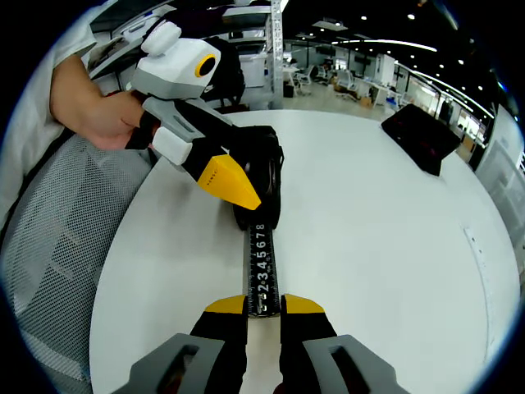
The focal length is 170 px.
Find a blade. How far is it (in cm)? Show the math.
Location: (261, 263)
Edges: (250, 270), (276, 269)
Apparent span = √((276 − 250)² + (270 − 269)²) = 26 px
Actual span ≈ 1.9 cm
Distance = focal length × actual span / apparent span = 170 × 1.9 / 26 = 12.4 cm
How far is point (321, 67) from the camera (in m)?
3.698
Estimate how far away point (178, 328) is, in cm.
11.4
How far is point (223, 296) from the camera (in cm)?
13.8
